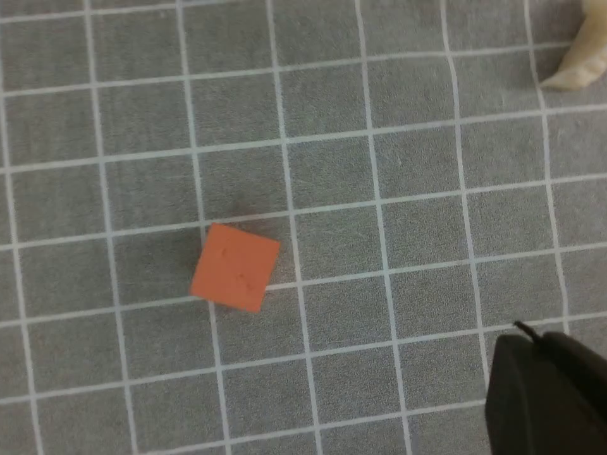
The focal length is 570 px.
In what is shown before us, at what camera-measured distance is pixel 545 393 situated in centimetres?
9.2

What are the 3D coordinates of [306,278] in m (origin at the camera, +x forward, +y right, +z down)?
(0.314, 0.002, 0.028)

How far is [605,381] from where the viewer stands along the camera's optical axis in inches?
3.78

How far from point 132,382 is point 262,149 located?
0.143 meters

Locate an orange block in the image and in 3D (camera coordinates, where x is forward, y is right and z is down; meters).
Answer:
[234,267], at (0.278, -0.033, 0.020)

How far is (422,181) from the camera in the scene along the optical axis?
0.319 m

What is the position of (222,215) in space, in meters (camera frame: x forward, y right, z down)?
(0.311, -0.044, -0.006)

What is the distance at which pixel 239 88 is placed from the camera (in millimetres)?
314

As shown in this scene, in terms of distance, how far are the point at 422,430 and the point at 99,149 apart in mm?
233

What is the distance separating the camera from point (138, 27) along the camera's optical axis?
1.022ft

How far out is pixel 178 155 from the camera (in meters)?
0.311

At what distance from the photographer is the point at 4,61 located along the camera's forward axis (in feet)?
1.006

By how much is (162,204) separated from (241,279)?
67mm

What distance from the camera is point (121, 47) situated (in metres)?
0.311

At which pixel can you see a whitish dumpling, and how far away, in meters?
[587, 50], 0.316 meters

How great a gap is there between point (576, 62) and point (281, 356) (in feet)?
0.758
